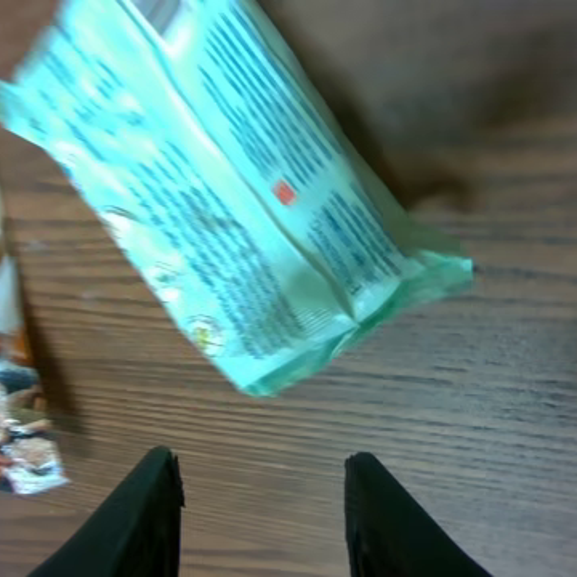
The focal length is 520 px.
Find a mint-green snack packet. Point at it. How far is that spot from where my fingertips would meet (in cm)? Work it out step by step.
Where the fingertips would meet: at (275, 477), depth ≈ 9.5 cm
Mint-green snack packet: at (161, 93), depth ≈ 12.5 cm
Forward = object depth − fingertip depth = 12.5 − 9.5 = 3.0 cm
Right of the fingertips ≈ -2.7 cm
Down from the fingertips ≈ -8.1 cm
Distance = √(forward² + right² + down²) = √(3.0² + (-2.7)² + (-8.1)²) = 9.0 cm
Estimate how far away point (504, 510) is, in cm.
17.2
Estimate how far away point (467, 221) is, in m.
0.138
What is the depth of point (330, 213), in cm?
12.0
